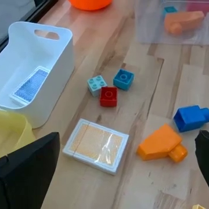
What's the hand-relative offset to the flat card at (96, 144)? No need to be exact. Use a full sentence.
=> The gripper-frame move from the fingertips to the flat card at (96, 144) is 1 inch left, 4 inches down and 7 inches forward.
